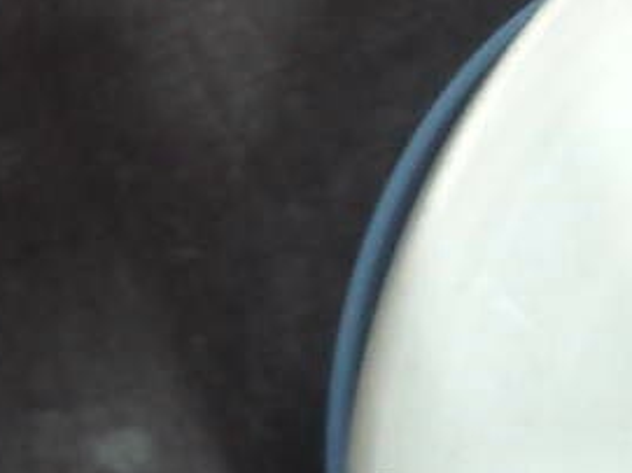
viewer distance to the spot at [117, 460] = 17.6 centimeters.
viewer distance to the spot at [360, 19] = 20.2 centimeters.
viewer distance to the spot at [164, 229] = 18.5 centimeters.
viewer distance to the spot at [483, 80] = 15.4 centimeters.
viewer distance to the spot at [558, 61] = 14.7 centimeters.
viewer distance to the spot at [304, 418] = 18.7 centimeters.
